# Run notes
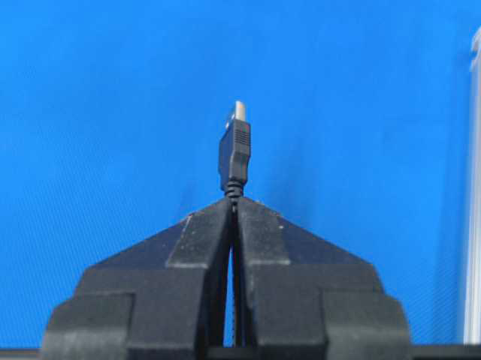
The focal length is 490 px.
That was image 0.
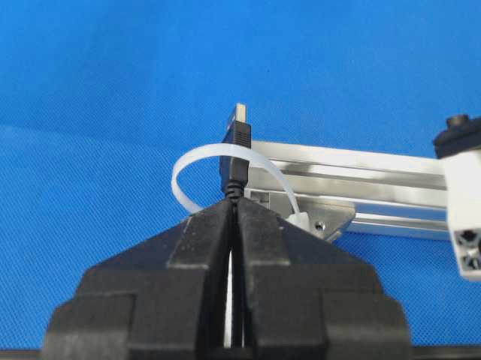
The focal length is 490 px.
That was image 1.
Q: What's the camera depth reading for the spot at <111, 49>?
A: That's 304 mm.
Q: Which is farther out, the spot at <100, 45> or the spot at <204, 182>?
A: It would be the spot at <100, 45>.
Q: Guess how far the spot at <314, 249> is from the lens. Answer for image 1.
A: Somewhere near 102 mm.
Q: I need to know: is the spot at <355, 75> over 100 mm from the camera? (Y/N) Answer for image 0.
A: Y
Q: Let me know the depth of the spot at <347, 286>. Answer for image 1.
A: About 84 mm.
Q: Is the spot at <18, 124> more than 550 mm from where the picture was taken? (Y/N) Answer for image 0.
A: N
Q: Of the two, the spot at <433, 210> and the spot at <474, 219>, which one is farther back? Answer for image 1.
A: The spot at <433, 210> is further.
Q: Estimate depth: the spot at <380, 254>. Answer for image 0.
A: 210 mm, roughly.
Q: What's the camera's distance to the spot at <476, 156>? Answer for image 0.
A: That's 226 mm.
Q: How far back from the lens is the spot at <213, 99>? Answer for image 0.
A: Estimated at 249 mm.
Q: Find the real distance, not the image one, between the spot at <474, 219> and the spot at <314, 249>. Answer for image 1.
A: roughly 41 mm
